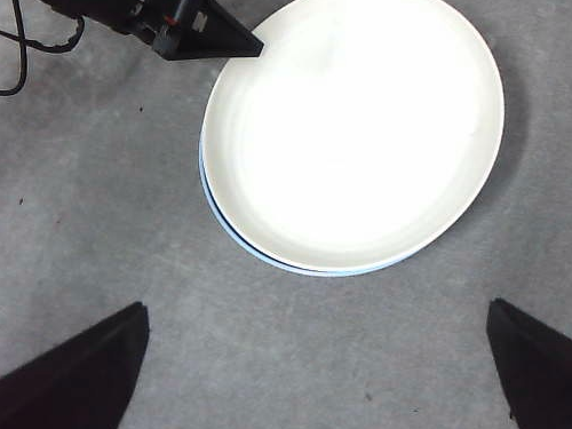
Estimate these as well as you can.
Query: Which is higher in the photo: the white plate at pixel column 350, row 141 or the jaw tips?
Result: the white plate at pixel column 350, row 141
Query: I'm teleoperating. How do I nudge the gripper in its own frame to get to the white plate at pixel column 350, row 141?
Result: right 0.023 m, then down 0.025 m, then forward 0.249 m
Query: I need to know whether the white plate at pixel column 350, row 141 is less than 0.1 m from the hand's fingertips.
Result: no
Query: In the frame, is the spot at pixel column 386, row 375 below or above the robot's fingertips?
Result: below
